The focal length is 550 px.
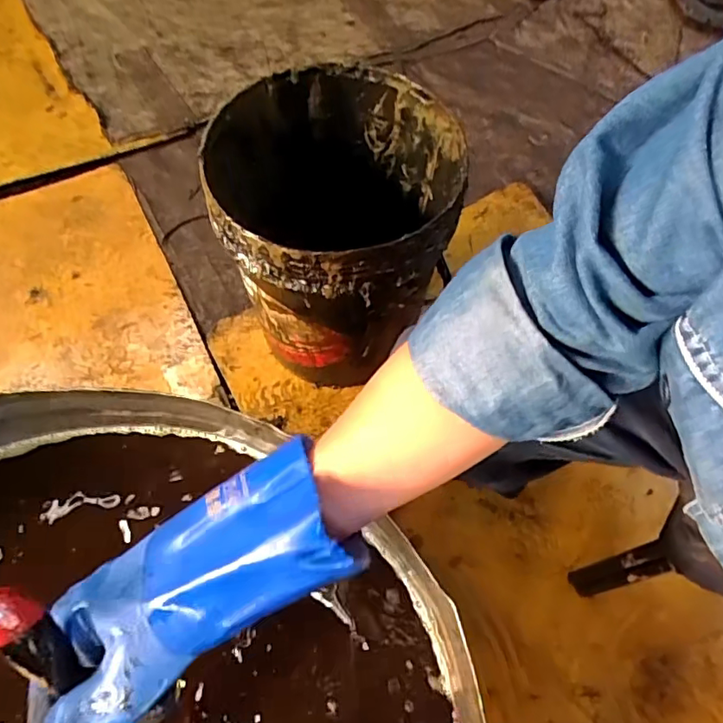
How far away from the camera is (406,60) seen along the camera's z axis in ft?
3.447

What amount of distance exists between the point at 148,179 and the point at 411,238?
639 millimetres

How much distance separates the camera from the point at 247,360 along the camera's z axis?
2.766 ft

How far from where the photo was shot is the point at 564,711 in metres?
0.652

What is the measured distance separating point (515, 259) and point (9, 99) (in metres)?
1.219

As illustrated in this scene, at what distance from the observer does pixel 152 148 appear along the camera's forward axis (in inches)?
38.51

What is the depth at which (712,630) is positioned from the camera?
68.7 cm

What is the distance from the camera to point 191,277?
91.0 cm

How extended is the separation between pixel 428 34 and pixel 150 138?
566mm

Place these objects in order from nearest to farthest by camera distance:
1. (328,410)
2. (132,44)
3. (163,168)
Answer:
(328,410)
(163,168)
(132,44)

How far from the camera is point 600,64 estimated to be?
113.6 centimetres

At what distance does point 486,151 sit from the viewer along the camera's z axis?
1001mm

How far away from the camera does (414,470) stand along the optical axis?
315mm

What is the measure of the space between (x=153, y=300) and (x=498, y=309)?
2.390ft

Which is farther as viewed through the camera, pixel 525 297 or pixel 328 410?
pixel 328 410

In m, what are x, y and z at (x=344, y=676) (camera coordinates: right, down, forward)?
(-0.012, 0.236, 0.410)

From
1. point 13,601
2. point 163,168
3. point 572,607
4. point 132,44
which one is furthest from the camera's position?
point 132,44

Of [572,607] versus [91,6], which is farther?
[91,6]

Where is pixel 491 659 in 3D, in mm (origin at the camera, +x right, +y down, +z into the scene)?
(161, 367, 670)

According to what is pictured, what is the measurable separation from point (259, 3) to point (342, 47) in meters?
0.174

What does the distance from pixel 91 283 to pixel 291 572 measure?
2.584ft

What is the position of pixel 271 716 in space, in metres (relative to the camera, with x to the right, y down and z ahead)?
(-0.064, 0.257, 0.398)

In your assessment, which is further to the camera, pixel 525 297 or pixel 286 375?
pixel 286 375
